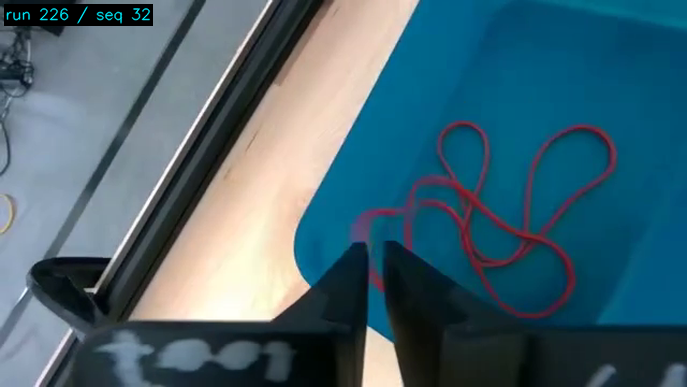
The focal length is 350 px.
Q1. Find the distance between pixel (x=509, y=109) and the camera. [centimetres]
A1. 17.7 centimeters

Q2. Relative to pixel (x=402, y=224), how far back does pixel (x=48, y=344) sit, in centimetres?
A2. 138.4 centimeters

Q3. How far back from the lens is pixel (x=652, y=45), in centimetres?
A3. 15.9 centimeters

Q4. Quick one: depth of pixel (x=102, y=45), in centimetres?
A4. 180.2 centimeters

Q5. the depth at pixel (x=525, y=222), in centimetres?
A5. 16.3 centimeters

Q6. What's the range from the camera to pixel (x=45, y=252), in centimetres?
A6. 169.0 centimeters

